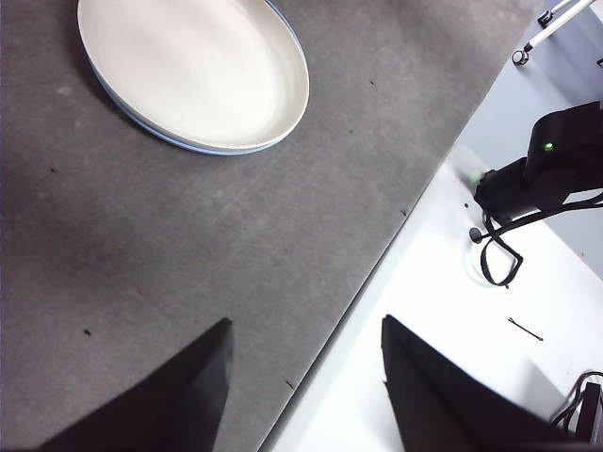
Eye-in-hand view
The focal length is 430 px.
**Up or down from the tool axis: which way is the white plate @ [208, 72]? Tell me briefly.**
You'd move up.

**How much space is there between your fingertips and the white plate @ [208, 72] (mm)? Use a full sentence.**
The distance from the fingertips to the white plate is 344 mm.

